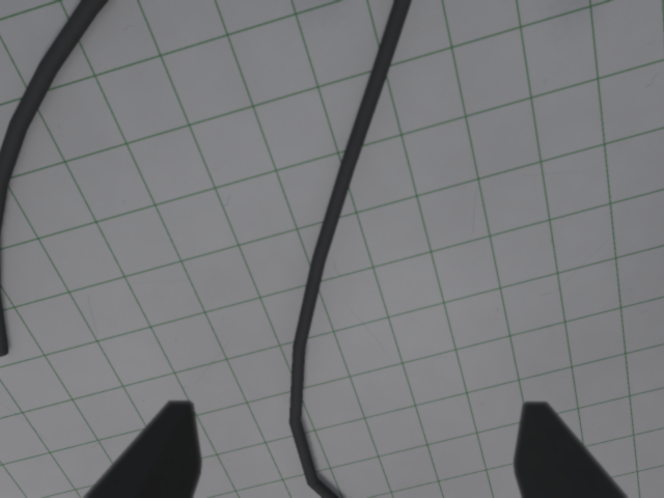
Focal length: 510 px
the surface at column 289, row 264 depth estimate (centimeters): 19.1
nearer of the surface at column 519, row 51 and the surface at column 406, row 353: surface at column 519, row 51
range to the surface at column 308, row 22 (centimeters): 15.9
the surface at column 427, row 447 depth from viewpoint (centimeters): 22.2
depth of the surface at column 75, row 154 (centimeters): 17.9
the surface at column 634, row 249 camera depth (centimeters): 18.3
